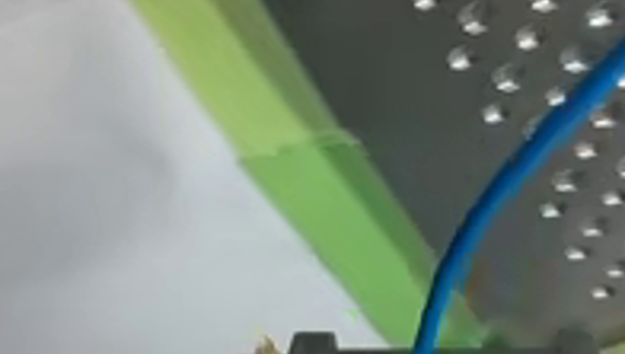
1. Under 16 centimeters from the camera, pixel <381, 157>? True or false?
False
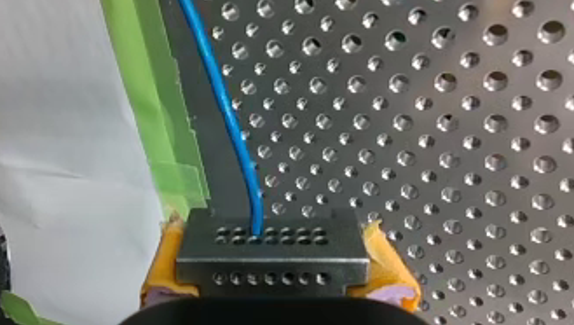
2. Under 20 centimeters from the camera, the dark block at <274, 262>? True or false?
True
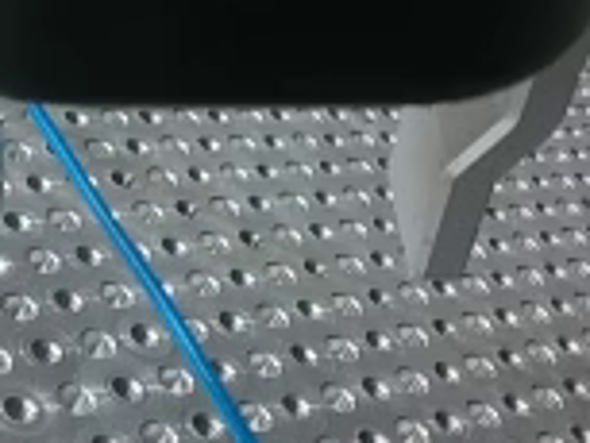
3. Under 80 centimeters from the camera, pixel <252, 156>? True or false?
True
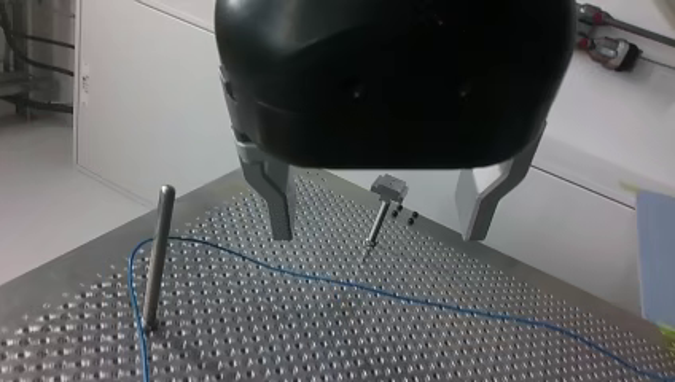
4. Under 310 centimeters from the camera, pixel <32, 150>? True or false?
True
